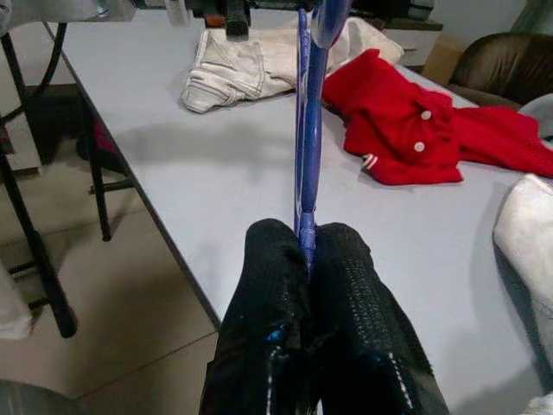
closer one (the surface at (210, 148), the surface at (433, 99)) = the surface at (210, 148)
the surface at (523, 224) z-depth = 14.4 inches
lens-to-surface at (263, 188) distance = 14.1 inches
